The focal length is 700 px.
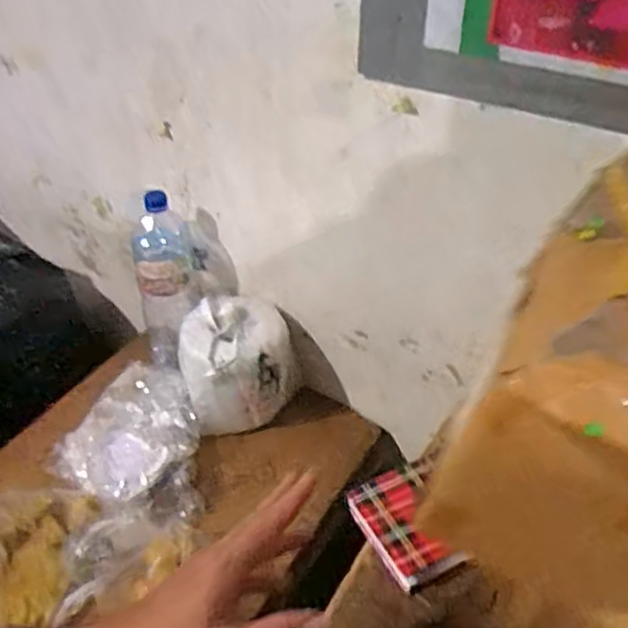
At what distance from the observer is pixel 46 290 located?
1204 mm

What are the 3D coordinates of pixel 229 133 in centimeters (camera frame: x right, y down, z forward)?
(-11.7, -25.1, 96.4)

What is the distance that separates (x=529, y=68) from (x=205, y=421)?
639 millimetres

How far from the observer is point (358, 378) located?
1041 mm

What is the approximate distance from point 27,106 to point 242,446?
0.668 metres

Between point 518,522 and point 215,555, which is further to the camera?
point 518,522

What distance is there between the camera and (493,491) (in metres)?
0.483

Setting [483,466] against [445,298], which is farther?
[445,298]

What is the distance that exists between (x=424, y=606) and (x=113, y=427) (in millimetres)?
538

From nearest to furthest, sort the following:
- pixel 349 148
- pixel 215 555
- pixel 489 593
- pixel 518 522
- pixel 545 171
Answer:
pixel 215 555 < pixel 518 522 < pixel 489 593 < pixel 545 171 < pixel 349 148

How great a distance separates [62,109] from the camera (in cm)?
111.8

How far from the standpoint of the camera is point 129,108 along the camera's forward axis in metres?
1.048

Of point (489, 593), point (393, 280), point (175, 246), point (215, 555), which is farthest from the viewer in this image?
point (175, 246)

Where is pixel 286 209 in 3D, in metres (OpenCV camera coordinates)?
(-0.038, -0.143, 0.959)

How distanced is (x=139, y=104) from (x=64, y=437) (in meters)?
0.505

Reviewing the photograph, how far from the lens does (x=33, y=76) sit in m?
1.098

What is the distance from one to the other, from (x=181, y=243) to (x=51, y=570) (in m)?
0.480

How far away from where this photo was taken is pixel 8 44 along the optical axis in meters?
1.071

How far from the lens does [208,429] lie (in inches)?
40.60

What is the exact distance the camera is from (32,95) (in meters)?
1.128

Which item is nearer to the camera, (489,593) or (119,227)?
(489,593)

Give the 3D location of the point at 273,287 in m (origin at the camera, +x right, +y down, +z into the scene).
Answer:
(-0.059, -0.038, 1.010)

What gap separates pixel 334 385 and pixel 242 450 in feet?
0.566
